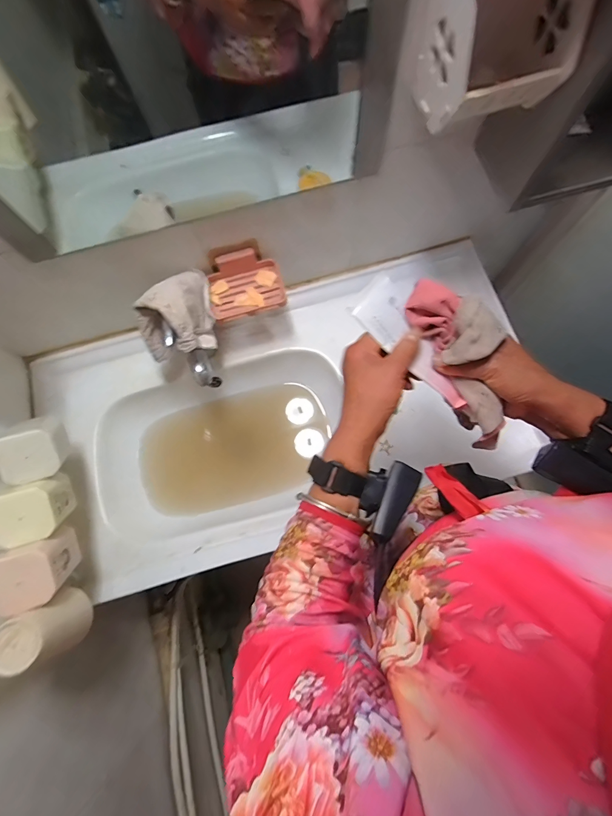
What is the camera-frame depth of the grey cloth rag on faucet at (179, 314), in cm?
57.2
